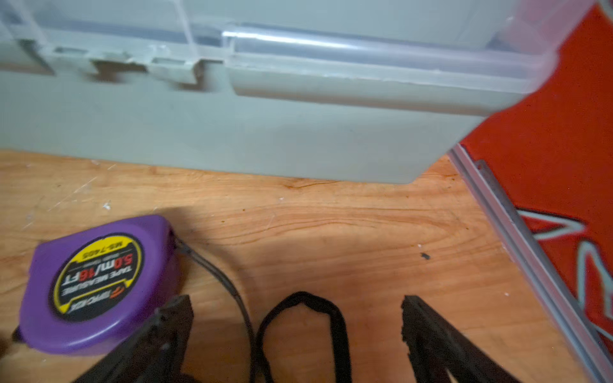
> Is the distance from the camera to the spot at (396, 250) smaller than the distance from the camera to the spot at (197, 333)?
no
> What's the length of the vector from the spot at (219, 244) to the spot at (323, 154)? No need to be exact.
about 10 cm
> Which has the larger depth value, the spot at (372, 62) or the spot at (323, 154)?
the spot at (323, 154)
> Depth estimate for the spot at (219, 244), please. No need to be exact.
about 17 cm
> Depth estimate for the spot at (397, 326), please. No need to be exact.
about 15 cm
> In the actual world, the spot at (396, 250) is how far from the spot at (197, 333)? No need to be exact.
about 15 cm
> How far does the spot at (356, 87) lie from the point of view of this shot? No need to be exact.
about 11 cm
